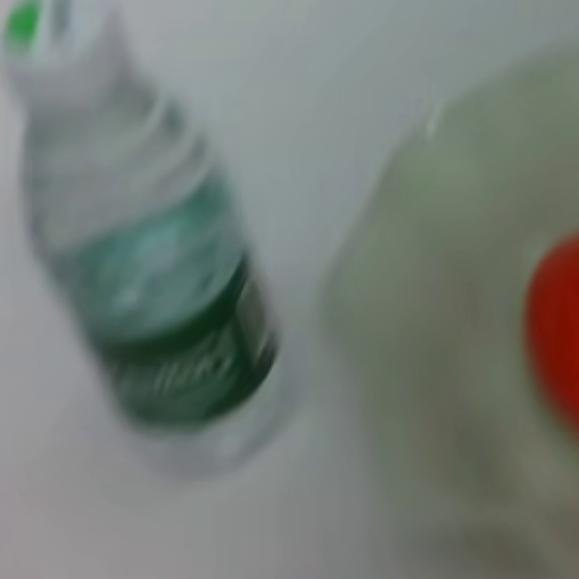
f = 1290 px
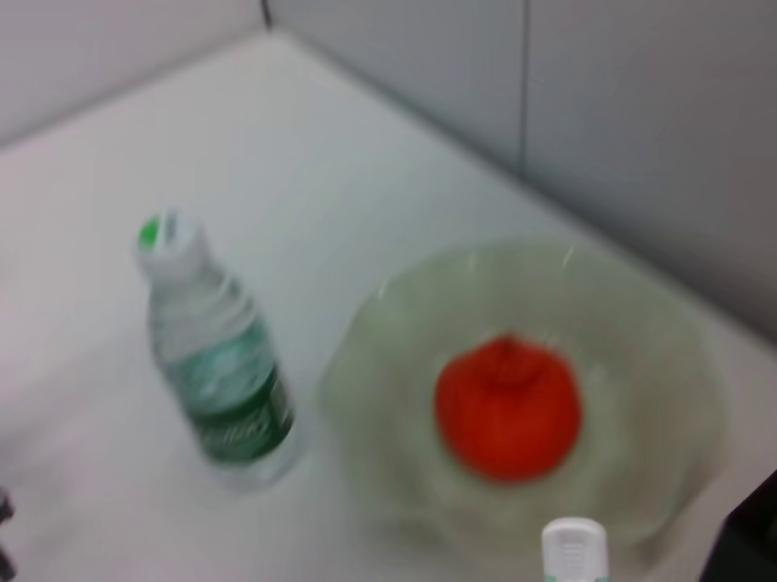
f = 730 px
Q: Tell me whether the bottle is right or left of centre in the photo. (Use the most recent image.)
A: left
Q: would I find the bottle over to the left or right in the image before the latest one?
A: left
